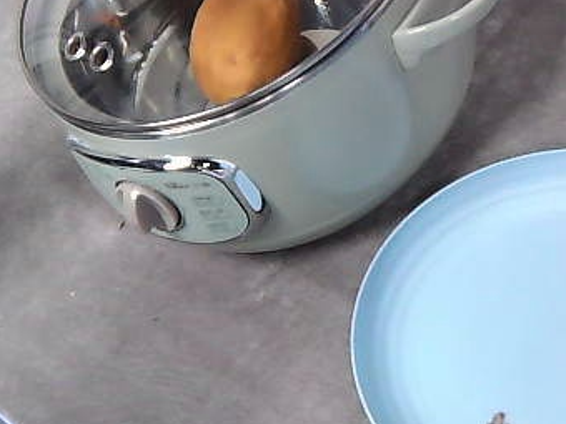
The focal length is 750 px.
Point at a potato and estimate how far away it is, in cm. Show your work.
Location: (245, 34)
Edges: (191, 55), (296, 2)
Size in the image = √((296 - 191)² + (55 - 2)²) = 118 px
Physical size ≈ 6.8 cm
Depth = focal length · physical size / size in the image = 750 · 6.8 / 118 = 43.2 cm
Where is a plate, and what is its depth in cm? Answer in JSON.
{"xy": [560, 291], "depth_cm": 38.0}
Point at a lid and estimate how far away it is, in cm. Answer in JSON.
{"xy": [107, 17], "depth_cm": 47.8}
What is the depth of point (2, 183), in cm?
60.2
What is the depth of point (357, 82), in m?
0.353
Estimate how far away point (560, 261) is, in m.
0.387
